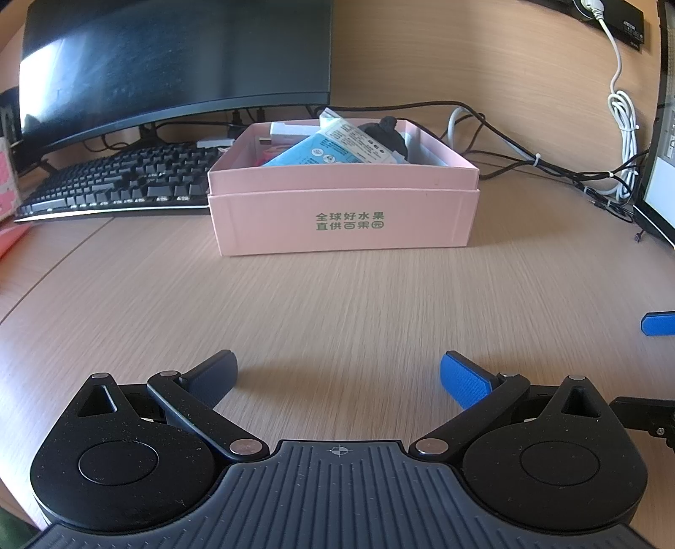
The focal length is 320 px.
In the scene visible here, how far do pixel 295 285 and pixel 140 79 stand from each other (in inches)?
16.77

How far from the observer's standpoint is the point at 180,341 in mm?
169

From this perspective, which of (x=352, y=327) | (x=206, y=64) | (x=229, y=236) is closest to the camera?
(x=352, y=327)

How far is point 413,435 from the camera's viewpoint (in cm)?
12.8

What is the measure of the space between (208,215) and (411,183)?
0.201 metres

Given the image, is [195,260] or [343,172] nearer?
[343,172]

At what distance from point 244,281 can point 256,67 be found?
0.286 meters

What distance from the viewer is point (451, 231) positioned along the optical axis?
0.238m

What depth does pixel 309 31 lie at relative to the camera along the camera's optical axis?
0.284m

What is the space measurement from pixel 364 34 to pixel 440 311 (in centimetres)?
43.0

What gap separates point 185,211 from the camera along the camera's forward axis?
29.3 cm

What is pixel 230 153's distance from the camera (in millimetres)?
244

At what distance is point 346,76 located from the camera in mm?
418

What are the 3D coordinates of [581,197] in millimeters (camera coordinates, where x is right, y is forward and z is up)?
(379, 375, 128)

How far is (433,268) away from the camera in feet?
0.742

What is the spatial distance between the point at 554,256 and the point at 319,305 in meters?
0.221

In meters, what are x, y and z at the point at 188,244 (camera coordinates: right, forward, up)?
(-0.131, 0.253, 0.030)

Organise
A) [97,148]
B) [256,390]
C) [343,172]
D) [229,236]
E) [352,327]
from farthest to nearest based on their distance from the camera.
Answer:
[97,148] → [229,236] → [343,172] → [352,327] → [256,390]

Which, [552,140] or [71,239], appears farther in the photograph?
[552,140]

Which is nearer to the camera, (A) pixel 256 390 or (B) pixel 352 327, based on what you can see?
(A) pixel 256 390

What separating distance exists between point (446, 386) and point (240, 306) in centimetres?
13.1

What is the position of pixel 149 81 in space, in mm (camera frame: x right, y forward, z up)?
(-281, 336, 293)

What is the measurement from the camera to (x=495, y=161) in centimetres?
43.2
